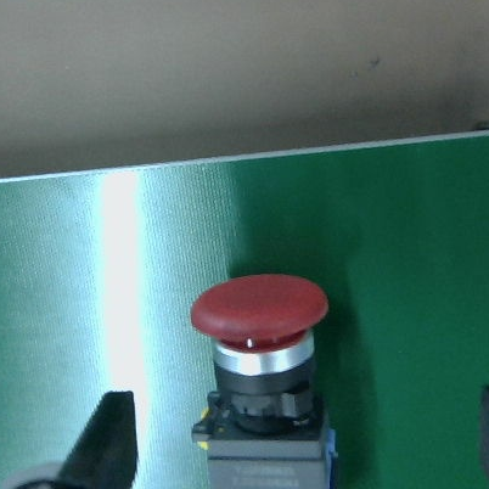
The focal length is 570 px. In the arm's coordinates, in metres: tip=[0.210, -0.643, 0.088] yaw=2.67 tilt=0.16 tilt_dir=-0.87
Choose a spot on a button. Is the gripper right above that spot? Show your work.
Button: pixel (262, 355)
Spot straight below the gripper: (304, 398)
Offset right in the image: about -0.011 m
Offset up in the image: about 0.013 m
Image right, in the arm's axes = (cos(yaw), sin(yaw)) = (cos(2.67), sin(2.67)) = (-0.891, 0.454)
Image up, in the arm's axes = (-sin(yaw), cos(yaw)) = (-0.454, -0.891)
Move = offset right * image right + offset up * image up = -0.011 * (-0.891, 0.454) + 0.013 * (-0.454, -0.891) = (0.004, -0.017) m
Goal = tip + move = (0.210, -0.643) + (0.004, -0.017) = (0.214, -0.660) m
Length of the move = sqrt(0.004^2 + (-0.017)^2) = 0.017 m
Lined up (within 0.02 m)? 0.017 < 0.02, so yes
